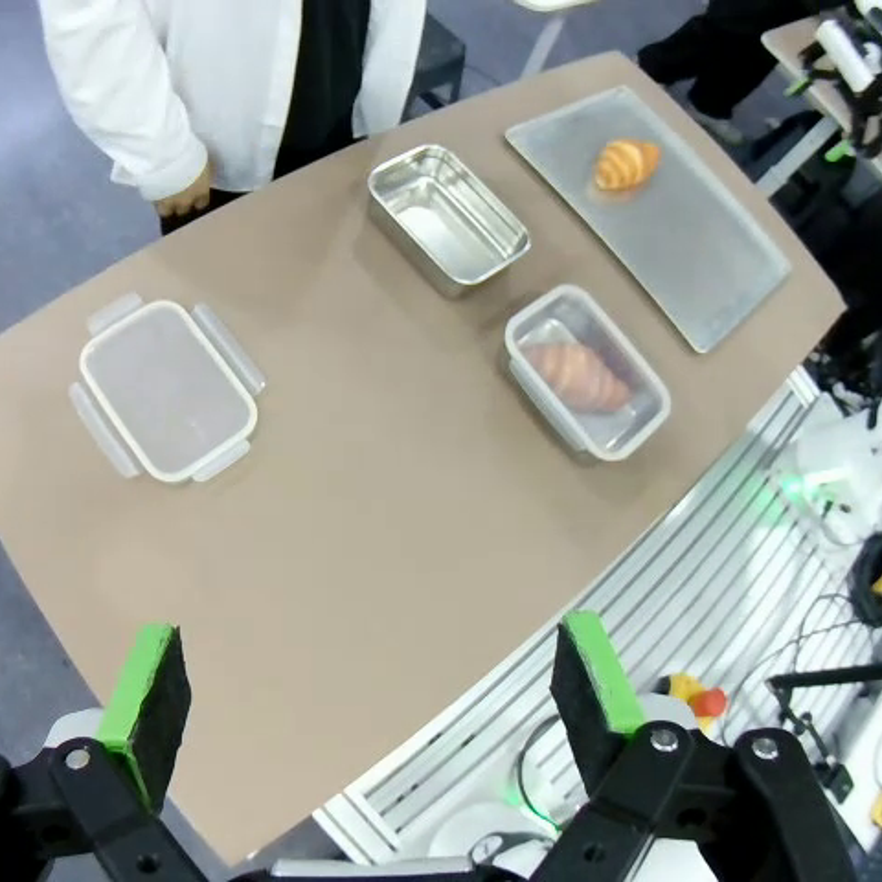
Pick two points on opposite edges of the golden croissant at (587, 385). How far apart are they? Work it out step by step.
True span: about 10.9 cm
Endpoints: (546, 344), (612, 410)
Apparent span = sqrt((612 - 546)^2 + (410 - 344)^2) = 93 px
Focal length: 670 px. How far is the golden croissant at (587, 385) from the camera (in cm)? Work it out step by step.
Distance from the camera = focal length * true span / apparent span = 670 * 10.9 / 93 = 78.5 cm
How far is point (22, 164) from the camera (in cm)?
171.3
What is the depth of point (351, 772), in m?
0.591
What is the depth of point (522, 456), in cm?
71.5
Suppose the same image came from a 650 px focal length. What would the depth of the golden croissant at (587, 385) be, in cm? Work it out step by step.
Distance from the camera = focal length * true span / apparent span = 650 * 10.9 / 93 = 76.2 cm
